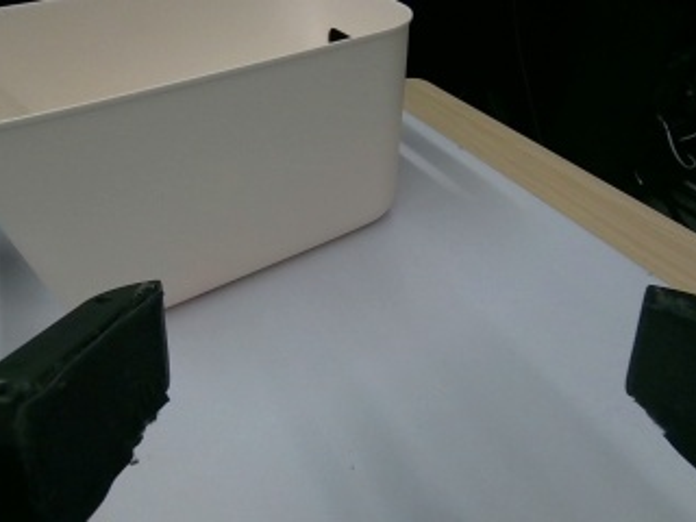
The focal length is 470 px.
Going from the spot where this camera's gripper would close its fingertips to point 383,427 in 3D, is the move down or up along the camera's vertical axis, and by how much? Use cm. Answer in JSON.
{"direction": "down", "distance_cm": 8.2}

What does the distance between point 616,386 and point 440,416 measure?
0.337 ft

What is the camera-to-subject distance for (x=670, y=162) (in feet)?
4.483

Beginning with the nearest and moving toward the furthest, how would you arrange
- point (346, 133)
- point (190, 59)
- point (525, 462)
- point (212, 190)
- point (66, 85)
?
point (525, 462)
point (212, 190)
point (346, 133)
point (66, 85)
point (190, 59)

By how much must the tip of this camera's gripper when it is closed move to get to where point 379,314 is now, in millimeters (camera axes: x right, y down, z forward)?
(11, 28, 194)

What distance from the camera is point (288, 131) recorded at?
266 mm

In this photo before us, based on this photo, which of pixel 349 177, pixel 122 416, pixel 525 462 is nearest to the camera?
pixel 122 416

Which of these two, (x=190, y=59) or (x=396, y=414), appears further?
(x=190, y=59)

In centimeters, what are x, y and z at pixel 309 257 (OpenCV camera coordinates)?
(-2.8, -0.2, 34.6)

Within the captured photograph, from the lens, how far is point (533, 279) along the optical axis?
325 millimetres

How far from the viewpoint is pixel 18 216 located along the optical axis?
0.223 meters

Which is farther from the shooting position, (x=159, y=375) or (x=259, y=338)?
(x=259, y=338)

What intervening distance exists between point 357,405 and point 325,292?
87mm

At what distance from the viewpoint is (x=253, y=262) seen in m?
0.315

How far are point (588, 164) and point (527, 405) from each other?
4.378 feet

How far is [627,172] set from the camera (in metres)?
1.363

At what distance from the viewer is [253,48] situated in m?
0.401

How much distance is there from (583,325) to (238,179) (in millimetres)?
229

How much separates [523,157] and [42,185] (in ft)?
1.369

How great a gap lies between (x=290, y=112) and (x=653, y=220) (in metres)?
0.327

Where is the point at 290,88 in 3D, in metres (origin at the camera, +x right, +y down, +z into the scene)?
(-0.030, -0.091, 0.249)

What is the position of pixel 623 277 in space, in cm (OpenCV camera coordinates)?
(19.0, 1.1, 32.4)

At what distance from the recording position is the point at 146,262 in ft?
0.888

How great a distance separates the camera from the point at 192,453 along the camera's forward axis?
0.797ft

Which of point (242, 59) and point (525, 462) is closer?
point (525, 462)

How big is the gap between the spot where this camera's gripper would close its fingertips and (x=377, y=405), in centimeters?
16.5

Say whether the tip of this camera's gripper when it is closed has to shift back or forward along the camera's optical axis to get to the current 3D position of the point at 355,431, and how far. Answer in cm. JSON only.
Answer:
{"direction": "forward", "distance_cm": 13.7}
